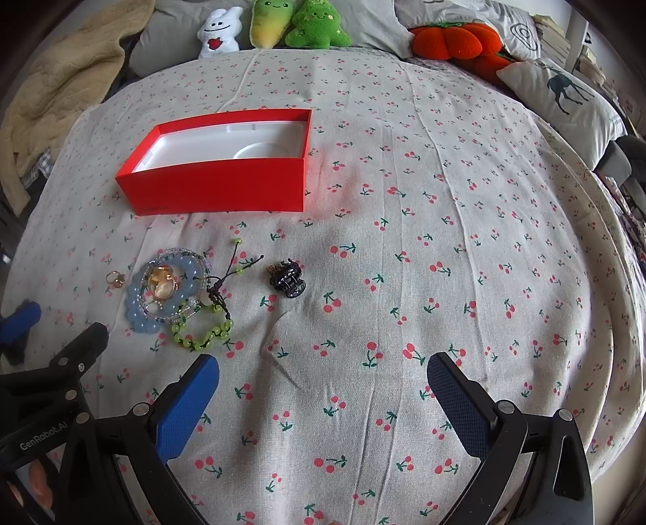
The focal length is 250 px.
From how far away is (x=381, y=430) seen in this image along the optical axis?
127 mm

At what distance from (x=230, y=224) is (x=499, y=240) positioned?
25.5cm

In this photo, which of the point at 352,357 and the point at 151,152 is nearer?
the point at 352,357

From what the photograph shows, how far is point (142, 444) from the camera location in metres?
0.043

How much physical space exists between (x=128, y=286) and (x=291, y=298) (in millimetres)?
146

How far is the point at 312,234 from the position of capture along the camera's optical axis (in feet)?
0.627

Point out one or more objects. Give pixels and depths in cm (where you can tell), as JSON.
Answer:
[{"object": "deer-print pillow", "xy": [565, 96]}, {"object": "black hair clip", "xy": [288, 278], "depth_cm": 16.8}, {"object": "orange cushion", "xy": [448, 38]}]

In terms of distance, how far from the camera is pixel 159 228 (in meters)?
0.193

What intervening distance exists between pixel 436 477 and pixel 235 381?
0.475 feet

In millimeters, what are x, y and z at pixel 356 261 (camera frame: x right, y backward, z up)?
(24, -182, 17)

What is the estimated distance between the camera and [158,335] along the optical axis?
5.99 inches

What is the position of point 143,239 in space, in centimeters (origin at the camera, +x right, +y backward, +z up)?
(-17.0, -18.6, 4.3)

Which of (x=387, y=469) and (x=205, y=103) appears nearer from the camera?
(x=387, y=469)

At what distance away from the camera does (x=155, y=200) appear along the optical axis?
183mm

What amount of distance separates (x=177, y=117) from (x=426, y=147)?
36.5 cm

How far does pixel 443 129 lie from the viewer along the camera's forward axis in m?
0.290

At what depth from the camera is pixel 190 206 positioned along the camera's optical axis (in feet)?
0.638
